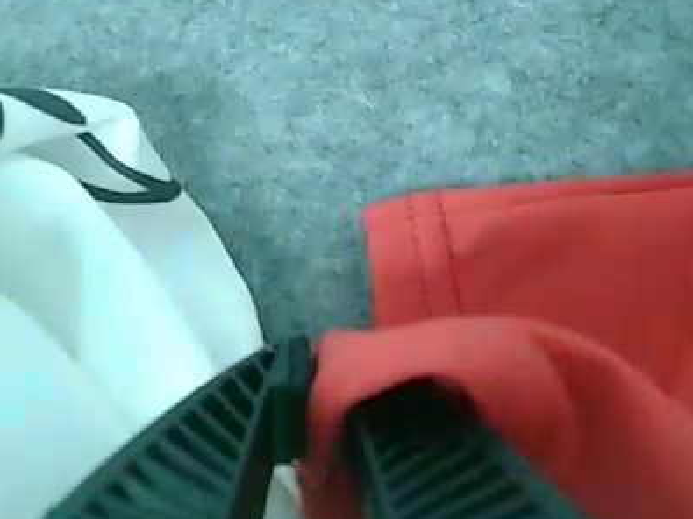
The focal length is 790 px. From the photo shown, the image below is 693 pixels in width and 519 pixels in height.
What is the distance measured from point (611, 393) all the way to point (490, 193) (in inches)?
2.00

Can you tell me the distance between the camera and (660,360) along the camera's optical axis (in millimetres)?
152

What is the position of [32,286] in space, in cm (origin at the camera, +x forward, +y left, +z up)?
(12.9, 5.1, -0.4)

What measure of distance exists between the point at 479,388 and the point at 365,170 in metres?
0.076

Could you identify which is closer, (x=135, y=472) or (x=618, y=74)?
(x=135, y=472)

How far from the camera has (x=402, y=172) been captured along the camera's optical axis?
0.177 m

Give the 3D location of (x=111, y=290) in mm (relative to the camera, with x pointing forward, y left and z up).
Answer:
(131, 39, -5)

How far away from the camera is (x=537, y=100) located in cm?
17.7

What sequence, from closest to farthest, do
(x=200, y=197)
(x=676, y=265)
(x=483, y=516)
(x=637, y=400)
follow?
(x=483, y=516) < (x=637, y=400) < (x=676, y=265) < (x=200, y=197)

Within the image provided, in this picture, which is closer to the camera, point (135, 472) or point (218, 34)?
point (135, 472)

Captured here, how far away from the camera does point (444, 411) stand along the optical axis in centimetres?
11.3

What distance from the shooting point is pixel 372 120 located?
7.11 inches

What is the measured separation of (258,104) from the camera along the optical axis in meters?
0.184

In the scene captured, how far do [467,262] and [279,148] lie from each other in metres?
0.054

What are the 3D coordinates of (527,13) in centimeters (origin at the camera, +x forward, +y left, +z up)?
(18.2, -4.2, 5.7)

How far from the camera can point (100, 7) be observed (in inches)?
7.65

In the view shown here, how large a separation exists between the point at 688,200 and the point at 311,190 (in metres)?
0.079

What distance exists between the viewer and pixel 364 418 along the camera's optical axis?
0.374 feet

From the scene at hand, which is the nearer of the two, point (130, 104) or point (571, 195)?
point (571, 195)

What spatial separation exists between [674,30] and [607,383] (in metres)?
0.090

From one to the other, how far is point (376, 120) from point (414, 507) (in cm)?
10.6

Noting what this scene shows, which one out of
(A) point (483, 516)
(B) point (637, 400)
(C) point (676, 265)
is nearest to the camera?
(A) point (483, 516)

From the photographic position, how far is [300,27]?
0.187 meters
